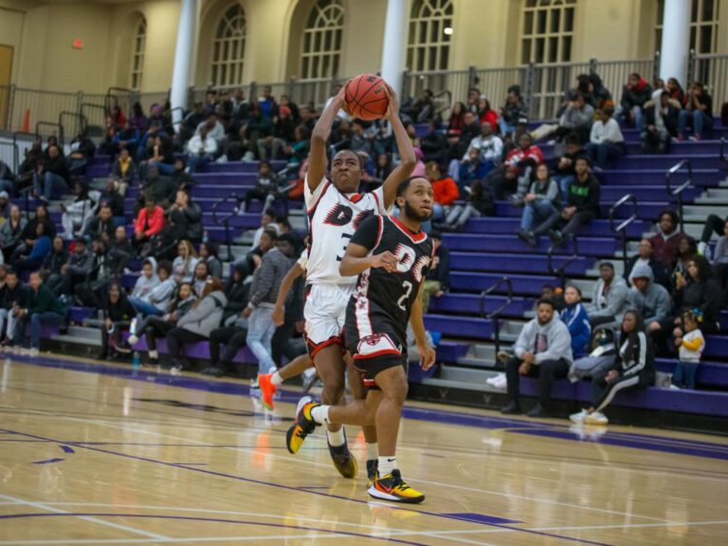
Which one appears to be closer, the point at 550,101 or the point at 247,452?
the point at 247,452

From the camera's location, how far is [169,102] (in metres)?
26.7

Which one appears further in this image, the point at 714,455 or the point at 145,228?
the point at 145,228

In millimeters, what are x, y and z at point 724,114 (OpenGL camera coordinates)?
(5615, 2474, -17355)

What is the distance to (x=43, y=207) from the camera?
21177 millimetres

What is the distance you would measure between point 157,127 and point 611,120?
1136 cm

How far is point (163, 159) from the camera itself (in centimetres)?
2310

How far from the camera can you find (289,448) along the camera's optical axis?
243 inches

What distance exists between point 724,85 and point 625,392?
9.62m

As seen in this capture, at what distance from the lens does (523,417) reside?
1232 centimetres

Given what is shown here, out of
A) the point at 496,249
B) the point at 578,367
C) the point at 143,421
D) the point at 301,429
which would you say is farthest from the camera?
the point at 496,249

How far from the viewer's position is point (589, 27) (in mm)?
22933

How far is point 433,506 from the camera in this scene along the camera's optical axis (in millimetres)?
5113

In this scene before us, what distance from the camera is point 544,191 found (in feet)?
53.4

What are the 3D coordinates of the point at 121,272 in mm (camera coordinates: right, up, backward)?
(-4188, 17, -19285)

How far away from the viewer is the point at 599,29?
22.8m

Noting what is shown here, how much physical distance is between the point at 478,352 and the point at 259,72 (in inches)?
646

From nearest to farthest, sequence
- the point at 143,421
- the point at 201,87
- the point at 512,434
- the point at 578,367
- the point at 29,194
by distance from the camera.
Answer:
1. the point at 143,421
2. the point at 512,434
3. the point at 578,367
4. the point at 29,194
5. the point at 201,87

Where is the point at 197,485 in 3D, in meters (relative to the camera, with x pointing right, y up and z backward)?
(-0.74, -0.95, -4.98)

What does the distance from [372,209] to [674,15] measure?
1412 centimetres

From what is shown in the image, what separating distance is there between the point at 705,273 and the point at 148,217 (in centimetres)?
1074

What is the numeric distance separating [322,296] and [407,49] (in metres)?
20.6

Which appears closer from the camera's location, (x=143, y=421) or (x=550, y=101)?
(x=143, y=421)
